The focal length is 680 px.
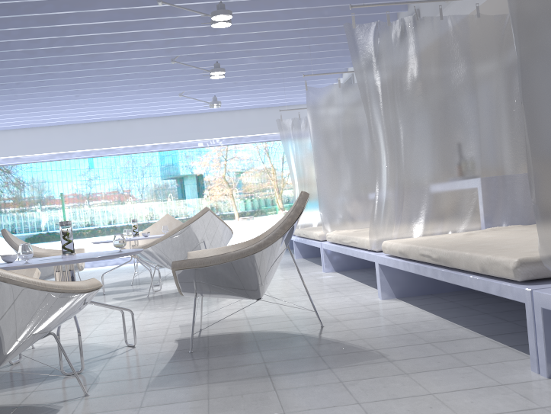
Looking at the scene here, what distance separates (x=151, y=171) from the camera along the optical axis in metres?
13.3

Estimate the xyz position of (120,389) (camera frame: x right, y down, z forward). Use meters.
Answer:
(-0.64, 0.75, 2.74)

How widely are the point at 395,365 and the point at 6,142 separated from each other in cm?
1010

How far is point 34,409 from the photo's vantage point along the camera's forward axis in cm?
257

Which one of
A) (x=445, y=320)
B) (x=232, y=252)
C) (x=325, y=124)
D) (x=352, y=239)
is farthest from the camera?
(x=325, y=124)

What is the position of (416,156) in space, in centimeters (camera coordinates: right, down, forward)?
(96, -34, 460)

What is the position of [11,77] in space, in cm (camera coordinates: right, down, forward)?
(-307, -151, 792)

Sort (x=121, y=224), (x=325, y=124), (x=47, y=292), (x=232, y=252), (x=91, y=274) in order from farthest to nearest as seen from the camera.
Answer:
(x=121, y=224) → (x=91, y=274) → (x=325, y=124) → (x=232, y=252) → (x=47, y=292)

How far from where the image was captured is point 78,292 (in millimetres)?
2465

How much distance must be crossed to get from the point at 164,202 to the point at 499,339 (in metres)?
10.8

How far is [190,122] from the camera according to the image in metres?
11.6

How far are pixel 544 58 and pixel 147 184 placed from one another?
11.5 meters

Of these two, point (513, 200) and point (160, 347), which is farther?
point (513, 200)

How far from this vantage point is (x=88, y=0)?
561 cm

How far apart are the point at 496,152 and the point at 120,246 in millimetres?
2710

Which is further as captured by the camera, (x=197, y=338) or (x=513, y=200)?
(x=513, y=200)

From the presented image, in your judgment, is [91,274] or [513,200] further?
[91,274]

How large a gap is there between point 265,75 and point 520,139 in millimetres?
5124

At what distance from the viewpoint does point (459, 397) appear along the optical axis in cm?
218

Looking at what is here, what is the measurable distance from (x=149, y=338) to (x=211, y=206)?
9.55 meters

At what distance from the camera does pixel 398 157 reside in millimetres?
4601

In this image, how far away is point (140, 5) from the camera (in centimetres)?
566

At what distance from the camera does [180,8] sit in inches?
217
